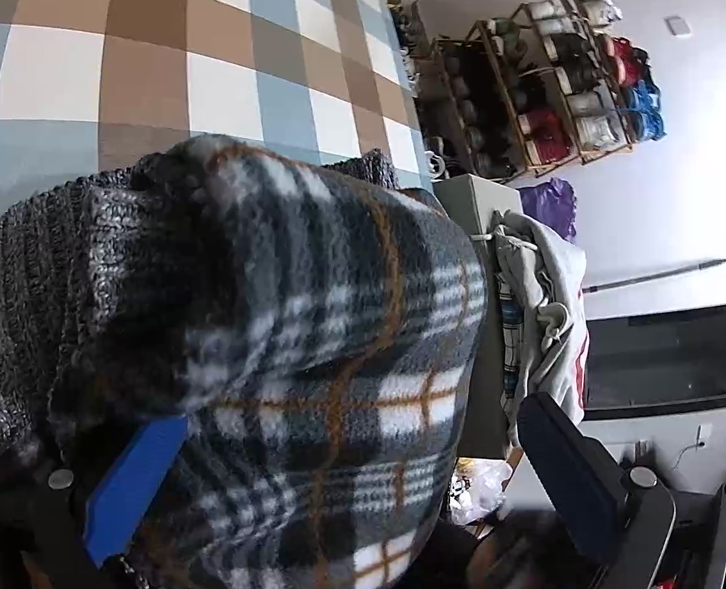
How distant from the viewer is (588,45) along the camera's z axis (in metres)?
1.038

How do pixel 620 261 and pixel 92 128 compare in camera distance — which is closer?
pixel 92 128

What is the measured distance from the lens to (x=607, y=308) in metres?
1.455

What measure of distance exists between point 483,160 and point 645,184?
2.389 feet

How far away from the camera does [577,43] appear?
1.048m

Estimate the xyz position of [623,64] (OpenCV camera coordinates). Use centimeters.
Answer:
(97.5, -83.5, 99.7)

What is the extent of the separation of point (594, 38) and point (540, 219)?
772 millimetres

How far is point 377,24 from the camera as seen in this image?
418 mm

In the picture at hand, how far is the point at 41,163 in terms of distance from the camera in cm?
13.1

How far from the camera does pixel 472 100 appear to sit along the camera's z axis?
1423 millimetres

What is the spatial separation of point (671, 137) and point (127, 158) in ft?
5.966

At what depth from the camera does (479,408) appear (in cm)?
58.6

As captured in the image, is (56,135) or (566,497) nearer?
(566,497)

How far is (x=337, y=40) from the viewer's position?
1.124ft

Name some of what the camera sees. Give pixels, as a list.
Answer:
- plaid fleece garment [326, 359]
- checked cloth [50, 59]

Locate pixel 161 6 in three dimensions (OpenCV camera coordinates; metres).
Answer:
(-0.136, -0.193, 0.179)

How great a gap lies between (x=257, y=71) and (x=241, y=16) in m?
0.056

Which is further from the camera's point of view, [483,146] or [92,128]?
[483,146]
